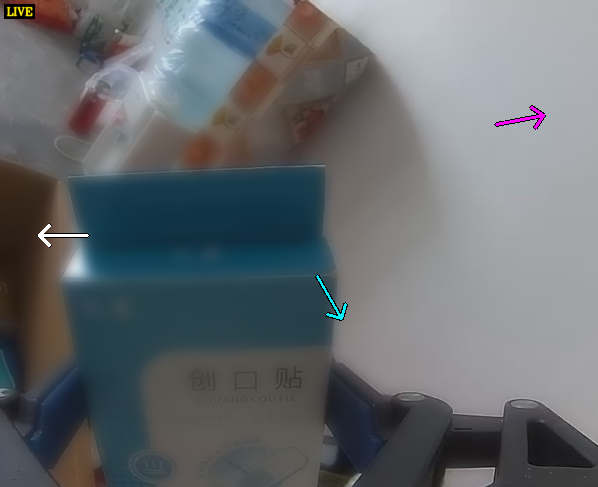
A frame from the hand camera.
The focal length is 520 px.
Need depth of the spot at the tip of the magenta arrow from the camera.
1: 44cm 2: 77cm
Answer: 2
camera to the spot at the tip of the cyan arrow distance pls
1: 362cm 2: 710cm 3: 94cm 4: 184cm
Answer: 3
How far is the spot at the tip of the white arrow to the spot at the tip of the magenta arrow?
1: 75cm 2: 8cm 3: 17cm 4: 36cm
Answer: 1
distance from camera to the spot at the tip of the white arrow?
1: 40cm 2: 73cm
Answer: 1
